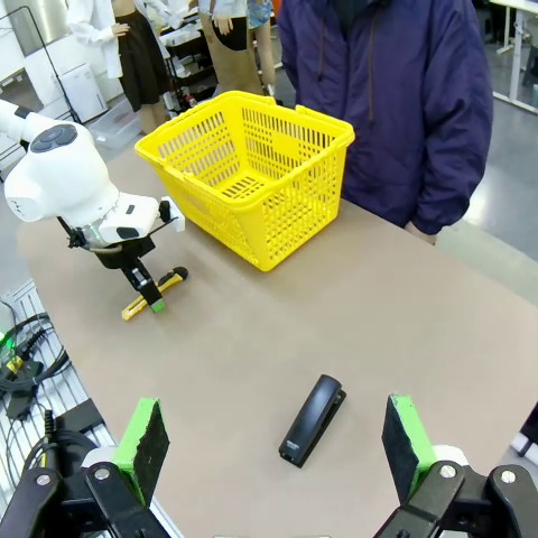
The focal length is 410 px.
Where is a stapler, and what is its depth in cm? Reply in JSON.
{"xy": [314, 418], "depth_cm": 47.1}
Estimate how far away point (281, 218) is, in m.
0.62
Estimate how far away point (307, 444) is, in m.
0.46
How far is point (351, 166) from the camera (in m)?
0.76
